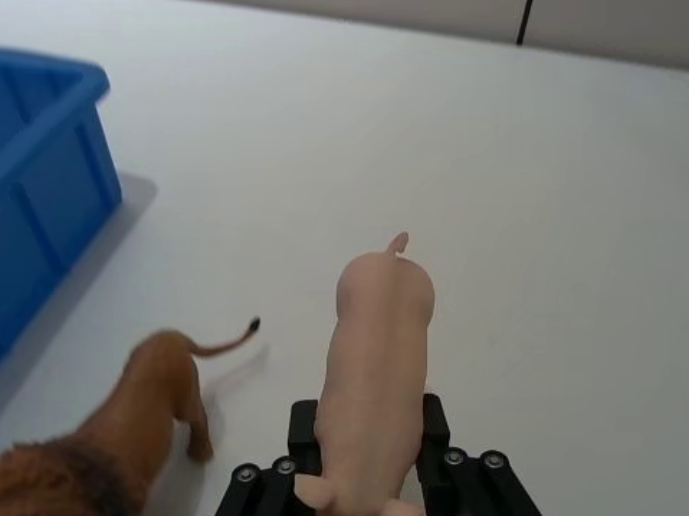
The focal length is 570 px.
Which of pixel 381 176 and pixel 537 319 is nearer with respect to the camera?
pixel 537 319

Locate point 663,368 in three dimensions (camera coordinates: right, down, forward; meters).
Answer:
(0.137, 0.048, 0.239)

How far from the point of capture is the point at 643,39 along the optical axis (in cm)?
42.6

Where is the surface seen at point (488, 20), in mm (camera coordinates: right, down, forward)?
(114, -188, 450)

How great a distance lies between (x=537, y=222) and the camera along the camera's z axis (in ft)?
1.000

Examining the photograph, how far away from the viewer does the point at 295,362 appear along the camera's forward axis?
0.236 metres

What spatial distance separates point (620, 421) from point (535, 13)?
0.334 metres

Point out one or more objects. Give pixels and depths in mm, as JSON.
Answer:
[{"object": "lion", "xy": [110, 459], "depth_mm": 148}, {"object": "pale pink four-legged doll", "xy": [376, 344], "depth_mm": 156}]

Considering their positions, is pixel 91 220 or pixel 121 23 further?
pixel 121 23

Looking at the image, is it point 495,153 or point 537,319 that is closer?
point 537,319

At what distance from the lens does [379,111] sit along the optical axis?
37.5 cm

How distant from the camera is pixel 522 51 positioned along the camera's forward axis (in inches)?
17.45

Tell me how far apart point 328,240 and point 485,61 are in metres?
0.229

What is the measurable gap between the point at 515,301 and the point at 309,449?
0.146 metres

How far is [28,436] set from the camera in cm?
20.9

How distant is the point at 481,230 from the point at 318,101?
0.498 ft

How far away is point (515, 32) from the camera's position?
0.451 m

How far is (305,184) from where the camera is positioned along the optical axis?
12.58 inches
